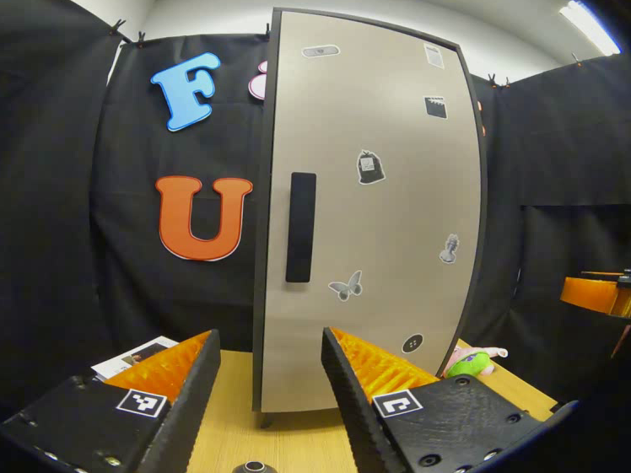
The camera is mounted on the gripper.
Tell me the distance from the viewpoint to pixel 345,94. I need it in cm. 28.1
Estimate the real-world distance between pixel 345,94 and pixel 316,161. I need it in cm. 10.6
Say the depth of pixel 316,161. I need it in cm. 28.1
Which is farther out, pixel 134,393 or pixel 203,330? pixel 203,330
